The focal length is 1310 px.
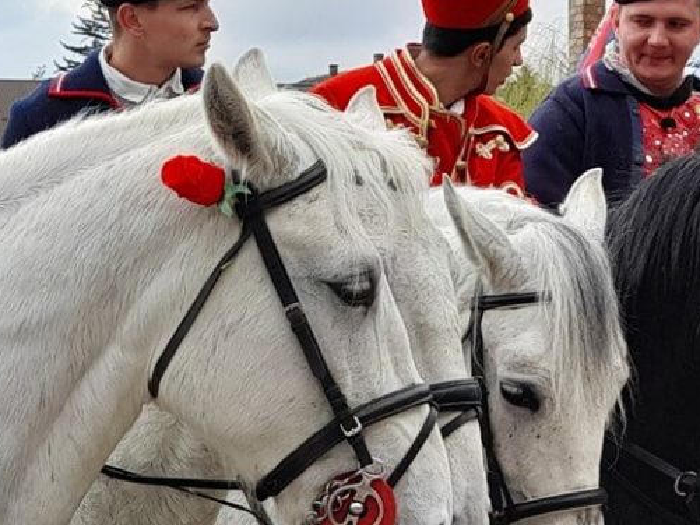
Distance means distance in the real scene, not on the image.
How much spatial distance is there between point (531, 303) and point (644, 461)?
0.75 metres

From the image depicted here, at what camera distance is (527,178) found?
4619 millimetres

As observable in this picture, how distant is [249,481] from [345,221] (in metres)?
0.53

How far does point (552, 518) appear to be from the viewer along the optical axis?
3.19 meters

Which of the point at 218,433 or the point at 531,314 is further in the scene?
the point at 531,314

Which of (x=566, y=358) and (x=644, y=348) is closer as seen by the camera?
(x=566, y=358)

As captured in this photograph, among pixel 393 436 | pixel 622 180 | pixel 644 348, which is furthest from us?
pixel 622 180

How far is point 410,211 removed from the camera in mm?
2526

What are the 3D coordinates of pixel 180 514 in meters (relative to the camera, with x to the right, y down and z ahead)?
(-0.39, 0.58, 3.02)

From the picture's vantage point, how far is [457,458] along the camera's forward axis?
8.79ft

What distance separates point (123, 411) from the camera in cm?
249

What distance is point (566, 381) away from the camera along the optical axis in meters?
3.23

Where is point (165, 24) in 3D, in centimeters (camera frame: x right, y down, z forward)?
(-56, -73, 399)

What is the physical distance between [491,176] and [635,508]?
1.16 meters

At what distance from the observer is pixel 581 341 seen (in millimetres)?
3236

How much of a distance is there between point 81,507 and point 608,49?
3.02m

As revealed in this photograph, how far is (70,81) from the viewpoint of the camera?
4.07 meters

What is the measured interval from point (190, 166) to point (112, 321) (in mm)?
332

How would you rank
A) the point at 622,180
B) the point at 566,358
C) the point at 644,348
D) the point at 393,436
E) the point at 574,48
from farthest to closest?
the point at 574,48, the point at 622,180, the point at 644,348, the point at 566,358, the point at 393,436

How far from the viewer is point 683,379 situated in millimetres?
3747

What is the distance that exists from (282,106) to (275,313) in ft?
1.48

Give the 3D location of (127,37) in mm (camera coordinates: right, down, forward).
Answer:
(-689, -699, 4053)

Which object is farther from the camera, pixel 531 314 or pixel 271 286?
pixel 531 314
